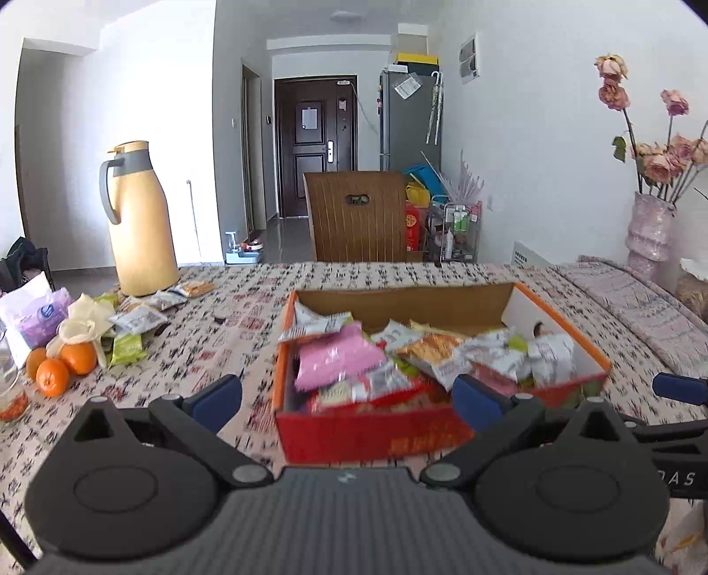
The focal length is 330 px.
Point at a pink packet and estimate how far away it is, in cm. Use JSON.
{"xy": [340, 356], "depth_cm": 26.8}
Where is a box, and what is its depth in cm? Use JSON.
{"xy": [325, 438], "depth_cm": 23.4}
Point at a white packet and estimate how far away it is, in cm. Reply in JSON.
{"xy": [552, 354], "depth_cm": 27.1}
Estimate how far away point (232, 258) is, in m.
2.774
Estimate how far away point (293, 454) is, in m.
0.244
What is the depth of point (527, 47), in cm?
105.1
